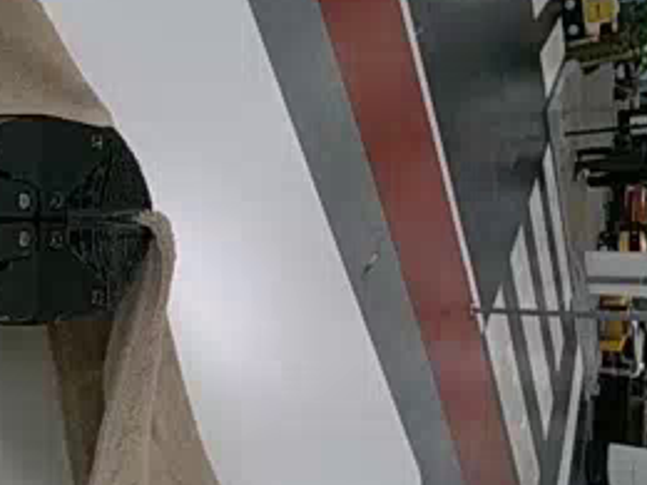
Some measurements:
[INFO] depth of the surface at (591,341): 311in
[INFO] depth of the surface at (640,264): 268in
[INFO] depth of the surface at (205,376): 20in
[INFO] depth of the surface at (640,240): 343in
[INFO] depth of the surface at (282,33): 76in
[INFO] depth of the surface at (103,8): 16in
